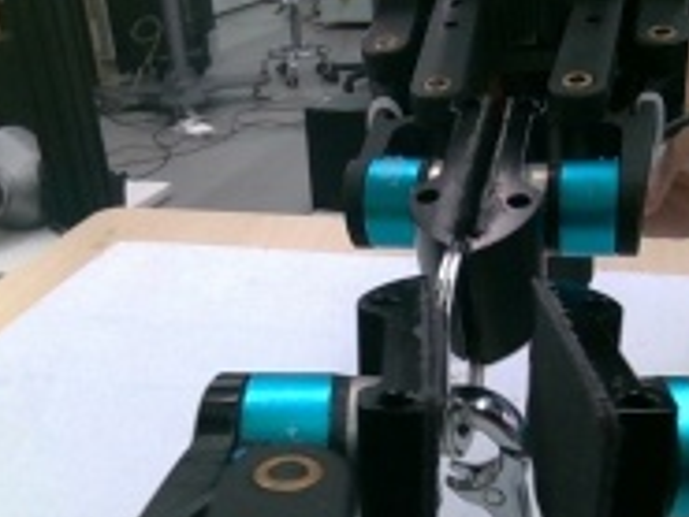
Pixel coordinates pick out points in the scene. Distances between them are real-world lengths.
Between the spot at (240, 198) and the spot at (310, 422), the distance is 2520 millimetres.
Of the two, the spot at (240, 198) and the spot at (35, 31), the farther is the spot at (240, 198).
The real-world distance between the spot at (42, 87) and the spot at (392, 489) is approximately 1441 millimetres.
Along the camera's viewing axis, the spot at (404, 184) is 137 millimetres out.
